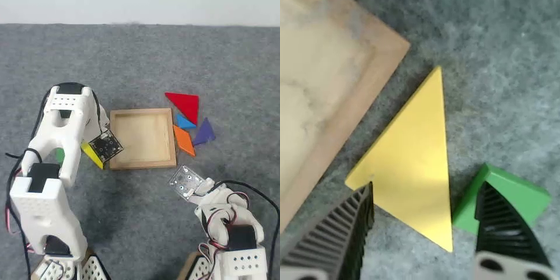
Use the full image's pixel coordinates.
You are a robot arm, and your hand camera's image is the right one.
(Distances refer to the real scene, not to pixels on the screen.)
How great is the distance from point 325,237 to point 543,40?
0.112m

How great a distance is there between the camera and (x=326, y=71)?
4.30 inches

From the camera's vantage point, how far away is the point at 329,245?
0.267 feet

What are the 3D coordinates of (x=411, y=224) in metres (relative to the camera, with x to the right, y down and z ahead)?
(-0.005, 0.045, 0.141)

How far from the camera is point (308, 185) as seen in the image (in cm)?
13.0

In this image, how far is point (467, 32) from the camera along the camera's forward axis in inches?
4.25

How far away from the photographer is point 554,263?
0.168m

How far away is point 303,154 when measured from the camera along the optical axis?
0.409 ft

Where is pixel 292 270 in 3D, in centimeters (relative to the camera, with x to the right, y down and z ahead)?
(-3.6, 3.7, 7.1)

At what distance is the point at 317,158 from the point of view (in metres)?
0.124

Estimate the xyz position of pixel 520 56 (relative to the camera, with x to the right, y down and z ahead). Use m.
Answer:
(0.041, -0.034, 0.113)

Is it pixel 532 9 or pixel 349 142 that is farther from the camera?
pixel 349 142

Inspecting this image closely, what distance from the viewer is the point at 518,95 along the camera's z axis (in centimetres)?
12.1

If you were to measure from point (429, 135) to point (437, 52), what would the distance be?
0.117ft

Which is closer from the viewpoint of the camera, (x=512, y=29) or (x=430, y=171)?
(x=512, y=29)

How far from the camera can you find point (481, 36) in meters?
0.109

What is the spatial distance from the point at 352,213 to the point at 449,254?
9.5 centimetres

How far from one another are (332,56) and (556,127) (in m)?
0.107

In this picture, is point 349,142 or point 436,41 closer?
point 436,41

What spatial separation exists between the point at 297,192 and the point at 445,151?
3.10 inches

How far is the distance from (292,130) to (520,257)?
0.105 meters
